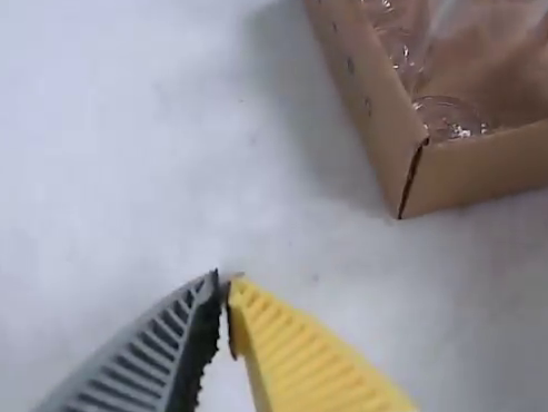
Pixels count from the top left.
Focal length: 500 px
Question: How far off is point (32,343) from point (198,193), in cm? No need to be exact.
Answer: 10 centimetres.

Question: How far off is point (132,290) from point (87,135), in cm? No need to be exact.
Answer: 10 centimetres.

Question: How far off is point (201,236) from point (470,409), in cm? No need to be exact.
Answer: 13 centimetres.

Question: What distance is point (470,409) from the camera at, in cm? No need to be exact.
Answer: 19 centimetres.

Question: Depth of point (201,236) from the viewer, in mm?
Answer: 234 millimetres.

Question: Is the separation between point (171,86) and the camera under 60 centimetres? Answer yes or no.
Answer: Yes.

